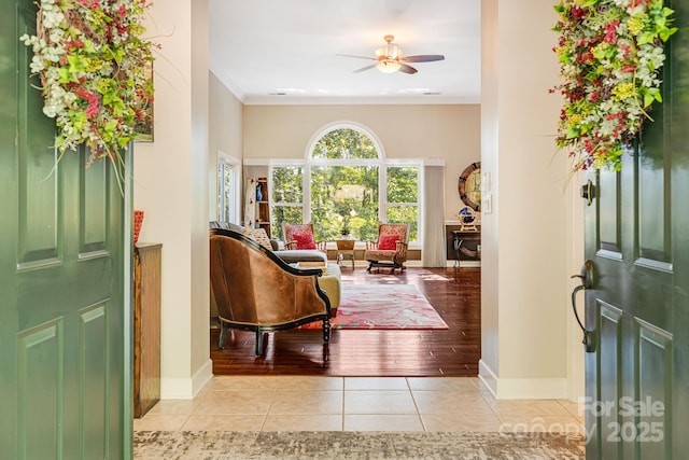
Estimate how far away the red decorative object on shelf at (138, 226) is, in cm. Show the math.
Edges: (137, 210), (135, 244)
Actual size ≈ 19.9 cm
Size in the image = √((137 - 135)² + (244 - 210)²) = 34 px
Focal length ≈ 480 px
Depth = focal length × actual size / size in the image = 480 × 19.9 / 34 = 280.9 cm
